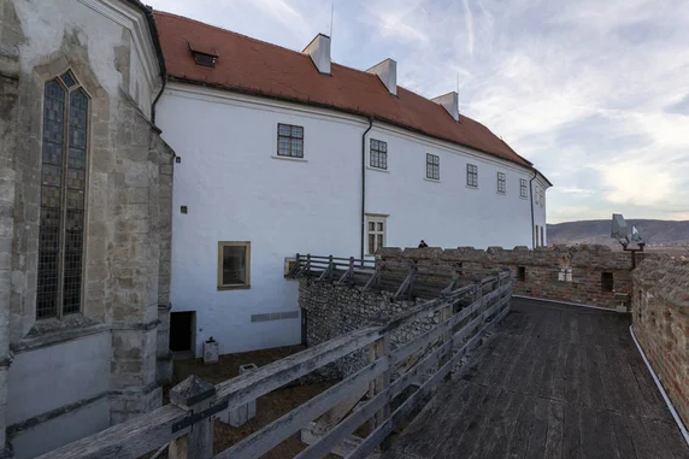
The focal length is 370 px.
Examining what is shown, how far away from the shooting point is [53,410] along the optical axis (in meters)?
6.57

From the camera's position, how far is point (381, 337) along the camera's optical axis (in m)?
3.10

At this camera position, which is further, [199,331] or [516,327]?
[199,331]

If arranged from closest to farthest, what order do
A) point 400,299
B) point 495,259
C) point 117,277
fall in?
point 117,277
point 400,299
point 495,259

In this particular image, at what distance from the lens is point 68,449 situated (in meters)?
1.34

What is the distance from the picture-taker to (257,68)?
14950 millimetres

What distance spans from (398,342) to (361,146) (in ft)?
28.8

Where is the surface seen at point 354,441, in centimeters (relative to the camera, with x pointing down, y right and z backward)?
(186, 9, -326)

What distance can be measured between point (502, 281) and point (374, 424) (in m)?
5.75

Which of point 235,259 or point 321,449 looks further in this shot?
point 235,259

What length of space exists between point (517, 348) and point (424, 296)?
3.35 meters

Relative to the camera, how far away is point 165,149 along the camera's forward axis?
1013 centimetres

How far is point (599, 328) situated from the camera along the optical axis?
7198 millimetres

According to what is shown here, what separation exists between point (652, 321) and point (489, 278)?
2.42 m

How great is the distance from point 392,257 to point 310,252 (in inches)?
125

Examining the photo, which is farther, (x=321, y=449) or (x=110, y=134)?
(x=110, y=134)

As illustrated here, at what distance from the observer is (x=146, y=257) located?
310 inches

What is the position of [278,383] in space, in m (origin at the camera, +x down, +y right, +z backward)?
(0.86, -0.37, -2.08)

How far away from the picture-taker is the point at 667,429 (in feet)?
10.8

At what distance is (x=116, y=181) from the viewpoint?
306 inches

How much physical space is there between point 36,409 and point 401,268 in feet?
31.8

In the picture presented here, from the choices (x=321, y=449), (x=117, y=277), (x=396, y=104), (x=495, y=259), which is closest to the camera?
(x=321, y=449)

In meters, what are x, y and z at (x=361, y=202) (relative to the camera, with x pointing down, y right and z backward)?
(-1.12, 0.73, -15.68)
